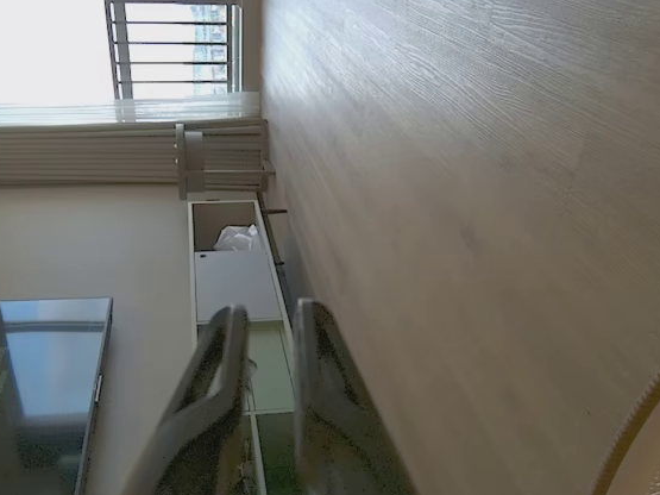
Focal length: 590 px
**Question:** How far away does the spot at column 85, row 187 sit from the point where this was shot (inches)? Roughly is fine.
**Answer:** About 148 inches from the camera.

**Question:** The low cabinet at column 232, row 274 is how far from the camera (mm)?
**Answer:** 2269 millimetres from the camera.

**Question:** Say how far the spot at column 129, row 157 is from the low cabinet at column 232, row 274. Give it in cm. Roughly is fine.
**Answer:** 186 centimetres

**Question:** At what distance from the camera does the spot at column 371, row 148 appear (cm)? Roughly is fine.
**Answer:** The spot at column 371, row 148 sits about 158 centimetres away.

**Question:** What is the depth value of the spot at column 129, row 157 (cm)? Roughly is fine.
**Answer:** I'd estimate 373 centimetres.

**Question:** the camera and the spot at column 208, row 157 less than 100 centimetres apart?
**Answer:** nope

